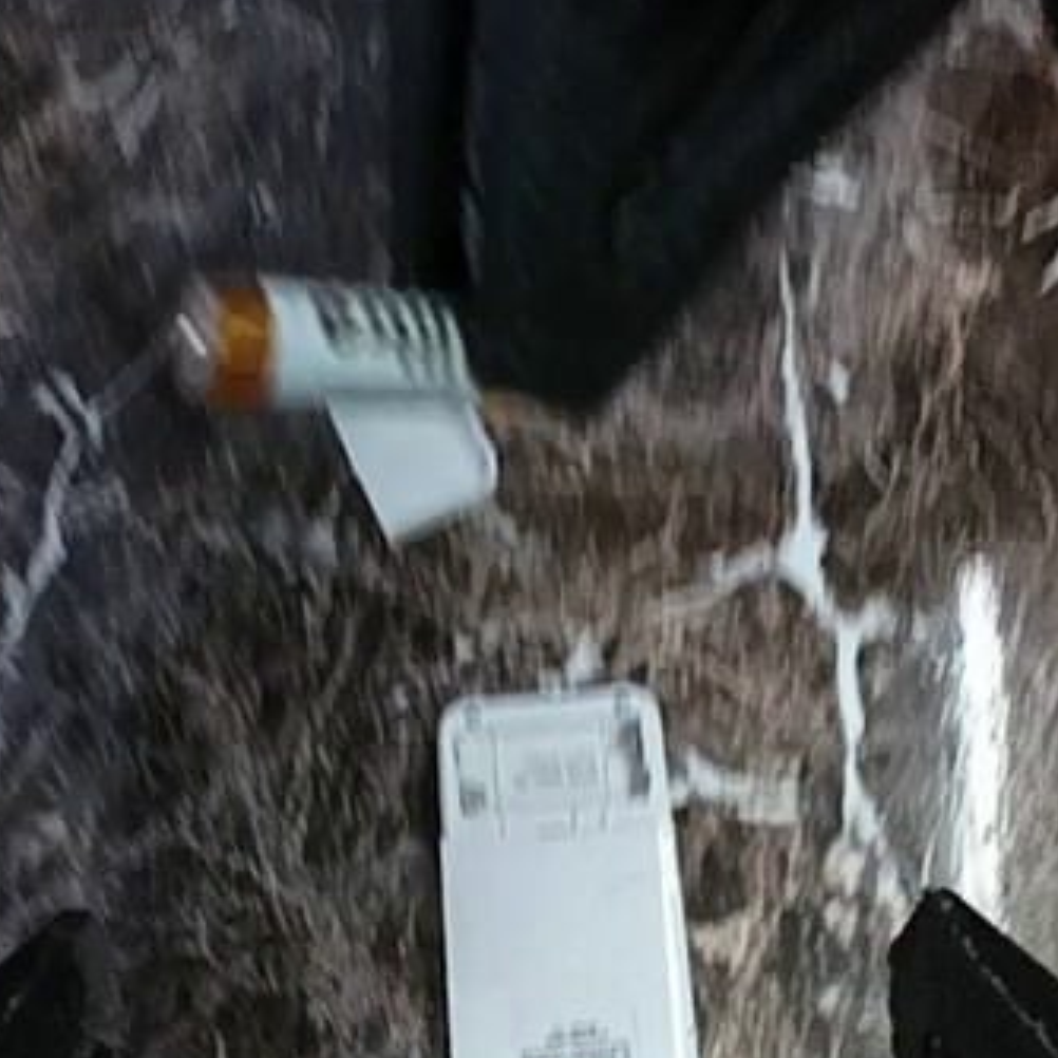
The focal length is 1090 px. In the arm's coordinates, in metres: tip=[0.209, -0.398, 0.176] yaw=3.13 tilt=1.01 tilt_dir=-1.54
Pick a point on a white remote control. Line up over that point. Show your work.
White remote control: at (568, 977)
Spot straight below the gripper: (554, 1006)
Error right in the image ≈ 0.003 m
Error up in the image ≈ 0.007 m
Image right, in the arm's axes = (cos(yaw), sin(yaw)) = (cos(3.13), sin(3.13)) = (-1.000, 0.012)
Image up, in the arm's axes = (-sin(yaw), cos(yaw)) = (-0.012, -1.000)
Move = error right × image right + error up × image up = 0.003 × (-1.000, 0.012) + 0.007 × (-0.012, -1.000) = (-0.003, -0.007) m
Goal = tip + move = (0.209, -0.398) + (-0.003, -0.007) = (0.206, -0.405) m
Length of the move = √((-0.003)² + (-0.007)²) = 0.008 m
Lined up before the move (within 0.02 m)? 0.008 < 0.02, so yes
